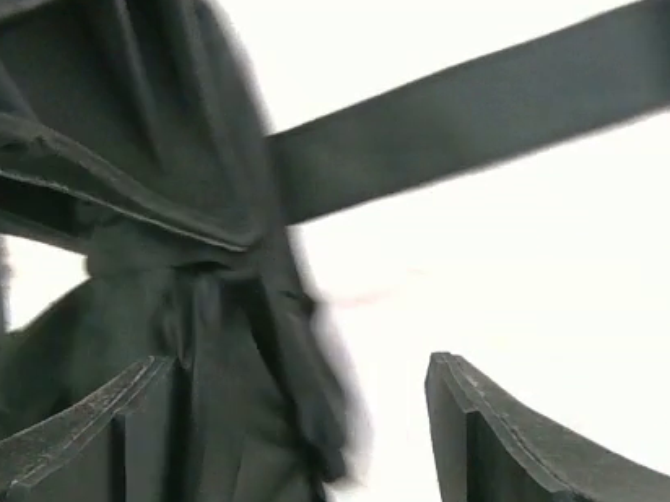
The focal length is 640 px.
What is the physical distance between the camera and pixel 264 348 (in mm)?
195

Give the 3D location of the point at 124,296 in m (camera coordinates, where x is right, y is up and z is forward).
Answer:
(-0.060, -0.013, 0.180)

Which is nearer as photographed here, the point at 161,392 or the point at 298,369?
the point at 161,392

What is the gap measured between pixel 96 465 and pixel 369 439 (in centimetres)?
13.4

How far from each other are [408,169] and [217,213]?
0.06 meters

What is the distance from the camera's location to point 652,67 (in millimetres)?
173

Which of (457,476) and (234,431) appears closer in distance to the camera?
(457,476)

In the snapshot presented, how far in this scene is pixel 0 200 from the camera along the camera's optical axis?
0.15 m

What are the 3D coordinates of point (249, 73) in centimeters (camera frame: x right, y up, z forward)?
(-2.8, 5.9, 21.6)

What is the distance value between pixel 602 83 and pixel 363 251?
0.08 metres

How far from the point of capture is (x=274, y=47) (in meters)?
0.21

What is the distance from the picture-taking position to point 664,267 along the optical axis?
175mm

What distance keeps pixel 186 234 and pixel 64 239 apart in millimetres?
33

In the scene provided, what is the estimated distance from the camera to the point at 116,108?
15.8cm

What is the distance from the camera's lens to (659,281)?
17.6cm

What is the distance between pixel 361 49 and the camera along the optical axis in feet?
0.66

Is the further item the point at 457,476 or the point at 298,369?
the point at 298,369
